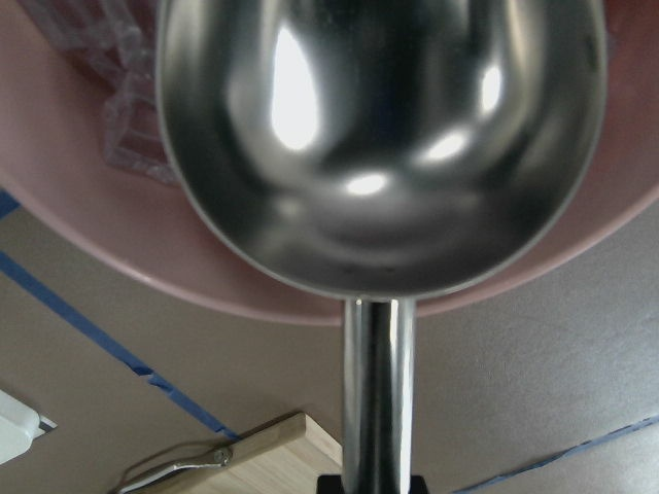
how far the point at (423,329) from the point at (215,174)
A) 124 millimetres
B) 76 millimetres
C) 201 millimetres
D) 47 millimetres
C
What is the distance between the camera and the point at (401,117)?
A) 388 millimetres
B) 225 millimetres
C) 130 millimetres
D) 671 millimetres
C
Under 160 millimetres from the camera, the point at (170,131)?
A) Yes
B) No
A
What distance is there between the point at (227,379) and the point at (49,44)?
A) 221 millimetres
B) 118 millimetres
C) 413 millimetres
A
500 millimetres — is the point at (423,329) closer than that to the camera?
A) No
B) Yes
B
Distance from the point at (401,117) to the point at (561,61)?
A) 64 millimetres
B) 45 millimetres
B
